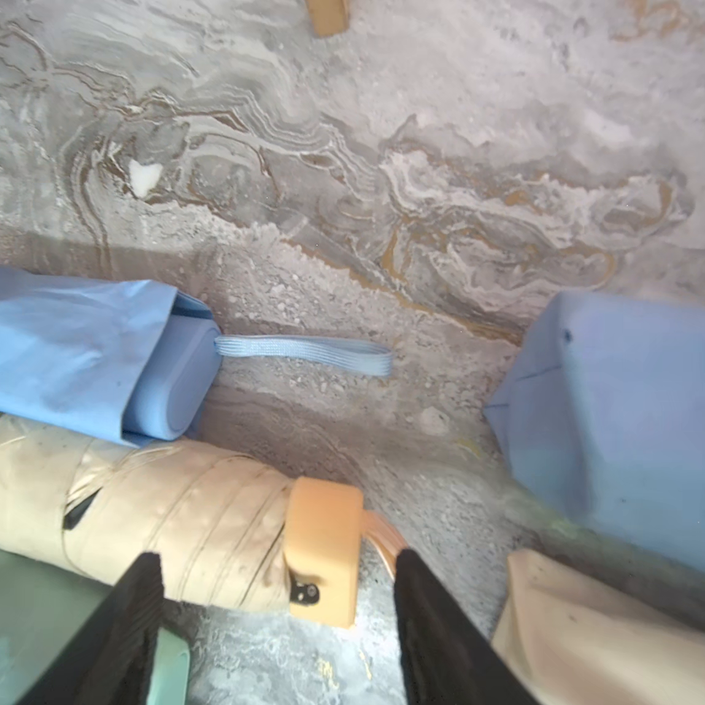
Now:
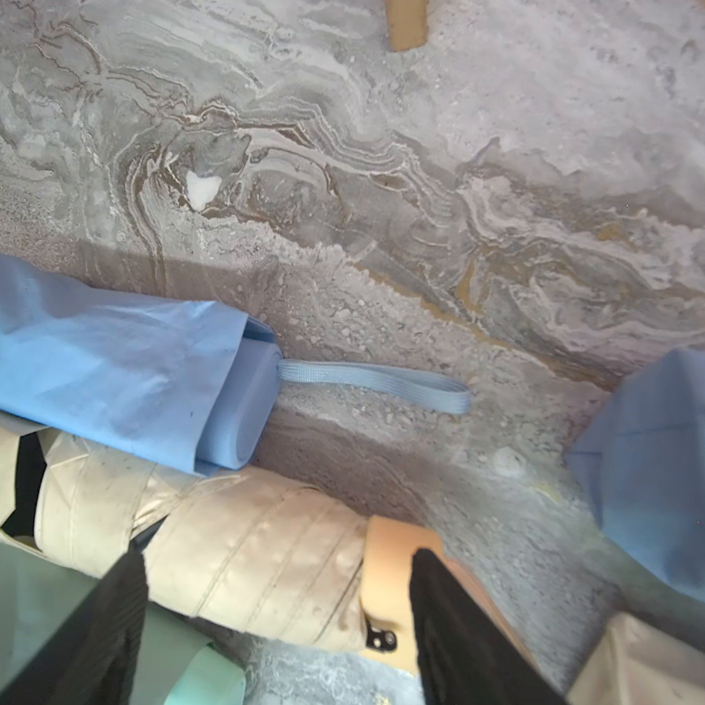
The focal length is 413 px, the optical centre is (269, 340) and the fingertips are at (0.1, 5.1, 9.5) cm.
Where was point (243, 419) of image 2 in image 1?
[174, 390]
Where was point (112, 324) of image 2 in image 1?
[48, 305]
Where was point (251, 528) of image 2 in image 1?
[181, 495]
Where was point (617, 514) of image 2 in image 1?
[520, 456]
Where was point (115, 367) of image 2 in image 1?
[49, 344]
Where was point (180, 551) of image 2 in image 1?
[112, 522]
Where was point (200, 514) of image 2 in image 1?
[132, 485]
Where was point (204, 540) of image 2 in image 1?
[135, 509]
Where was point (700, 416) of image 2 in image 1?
[560, 340]
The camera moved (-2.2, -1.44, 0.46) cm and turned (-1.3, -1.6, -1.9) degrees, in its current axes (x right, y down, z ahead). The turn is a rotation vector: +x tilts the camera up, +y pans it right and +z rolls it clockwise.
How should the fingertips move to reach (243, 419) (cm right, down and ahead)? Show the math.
In image 1: (174, 390)
Lens distortion: small
Without the rotation = (174, 390) rotated by (1.3, 1.6, 1.9) degrees = (185, 377)
Shift in x = 185 - 243 = -58 px
Pixels from centre = 185 - 269 = -84 px
Depth = (focal length × move right - pixels from centre × move ahead) / shift = (413 × (-2.2) - (-84) × 0.46) / (-58) = (-908.6 - (-38.64)) / (-58) = -869.96 / (-58) = 15.0 cm
Right of the camera ≈ -0.9 cm
Down from the camera ≈ 2.7 cm
From the fingertips = (right, down, depth) - fingertips = (-0.9, 2.7, 15.0) - (0.1, 5.1, 9.5) = (-1.0, -2.4, 5.5) cm
If I closed now, would that point be between the fingertips? no
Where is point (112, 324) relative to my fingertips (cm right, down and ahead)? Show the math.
In image 1: (48, 305)
Lens distortion: small
Without the rotation = (48, 305) rotated by (1.3, 1.6, 1.9) degrees = (64, 289)
Shift in x = 64 - 112 = -48 px
Pixels from centre = 64 - 269 = -205 px
Depth = (focal length × move right - pixels from centre × move ahead) / shift = (413 × (-2.2) - (-205) × 0.46) / (-48) = (-908.6 - (-94.3)) / (-48) = -814.3 / (-48) = 17.0 cm
Right of the camera = (x - centre x) × depth / focal length = (112 - 269) × 17.0 / 413 = -6.5 cm
Down from the camera = (y - centre y) × depth / focal length = (324 - 340) × 17.0 / 413 = -0.7 cm
From the fingertips = (right, down, depth) - fingertips = (-6.5, -0.7, 17.0) - (0.1, 5.1, 9.5) = (-6.6, -5.8, 7.5) cm
If I closed now, would that point be between the fingertips? no
